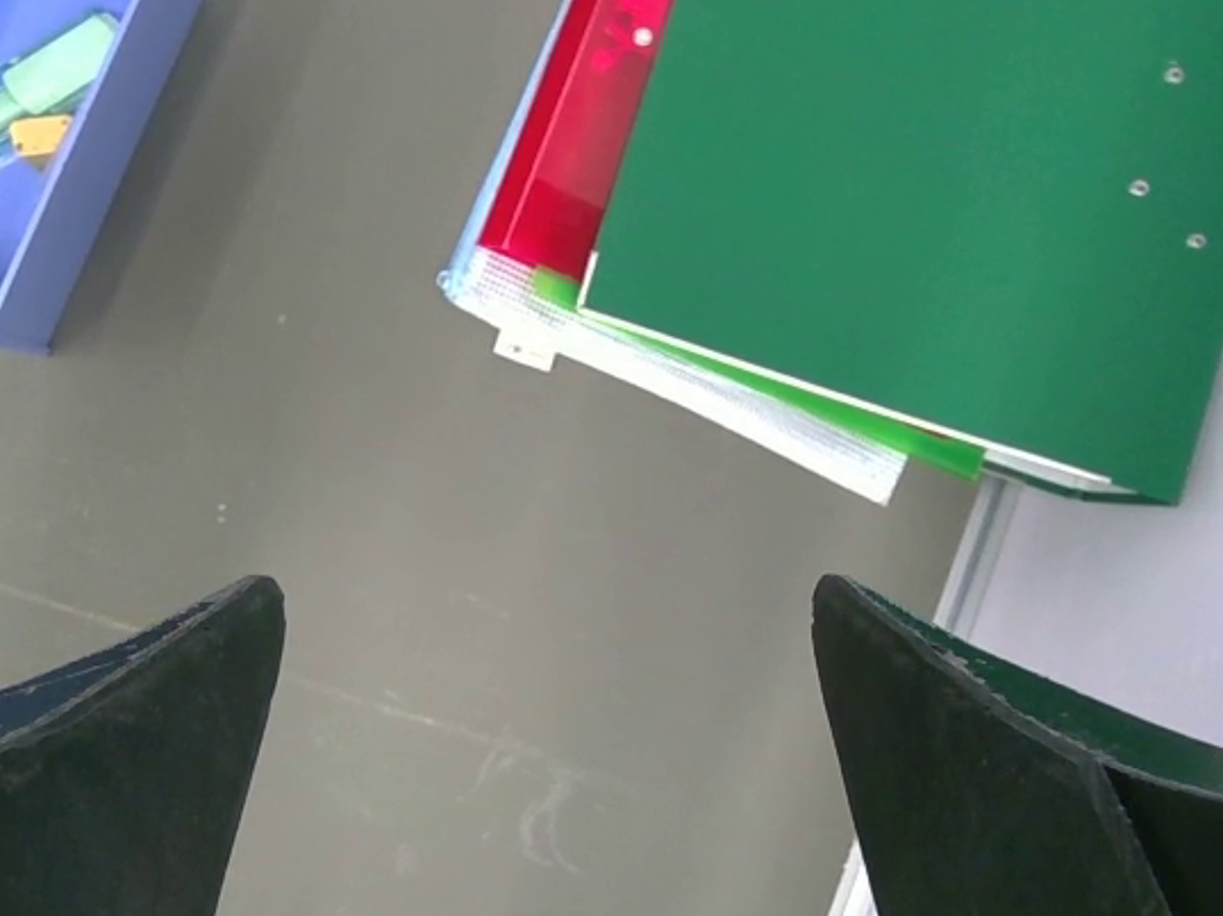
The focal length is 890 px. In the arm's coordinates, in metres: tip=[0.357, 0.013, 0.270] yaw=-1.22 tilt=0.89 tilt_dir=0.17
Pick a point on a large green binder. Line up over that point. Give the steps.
Large green binder: pixel (949, 164)
Where the gripper would land: (421, 516)
Offset right in the picture ≈ 0.224 m
Offset up in the picture ≈ 0.159 m
Picture right, in the arm's axes = (cos(yaw), sin(yaw)) = (cos(-1.22), sin(-1.22)) = (0.344, -0.939)
Picture up, in the arm's axes = (-sin(yaw), cos(yaw)) = (0.939, 0.344)
Move = offset right × picture right + offset up × picture up = 0.224 × (0.344, -0.939) + 0.159 × (0.939, 0.344) = (0.226, -0.156) m
Target = tip + move = (0.357, 0.013) + (0.226, -0.156) = (0.583, -0.143) m
Length of the move = √(0.226² + (-0.156)²) = 0.275 m
Already lined up (within 0.02 m)? 0.275 ≥ 0.02, so no
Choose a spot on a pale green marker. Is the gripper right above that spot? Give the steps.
Pale green marker: pixel (46, 80)
Where the gripper would land: (421, 516)
Offset right in the picture ≈ -0.146 m
Offset up in the picture ≈ 0.167 m
Picture right, in the arm's axes = (cos(yaw), sin(yaw)) = (cos(-1.22), sin(-1.22)) = (0.344, -0.939)
Picture up, in the arm's axes = (-sin(yaw), cos(yaw)) = (0.939, 0.344)
Move = offset right × picture right + offset up × picture up = -0.146 × (0.344, -0.939) + 0.167 × (0.939, 0.344) = (0.107, 0.195) m
Target = tip + move = (0.357, 0.013) + (0.107, 0.195) = (0.464, 0.208) m
Length of the move = √(0.107² + 0.195²) = 0.222 m
Lined up (within 0.02 m)? 0.222 ≥ 0.02, so no
